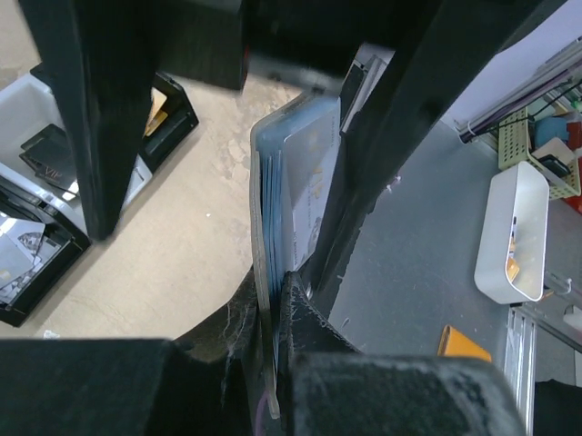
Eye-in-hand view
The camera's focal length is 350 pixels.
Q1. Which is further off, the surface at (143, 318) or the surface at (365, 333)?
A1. surface at (365, 333)

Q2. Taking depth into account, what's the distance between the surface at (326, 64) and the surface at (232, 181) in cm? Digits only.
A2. 48.0

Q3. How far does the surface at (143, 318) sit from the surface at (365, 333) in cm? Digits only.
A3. 34.7

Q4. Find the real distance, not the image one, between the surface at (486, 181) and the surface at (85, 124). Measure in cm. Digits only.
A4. 94.2

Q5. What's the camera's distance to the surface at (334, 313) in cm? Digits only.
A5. 57.9

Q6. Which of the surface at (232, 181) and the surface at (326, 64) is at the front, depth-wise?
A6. surface at (326, 64)

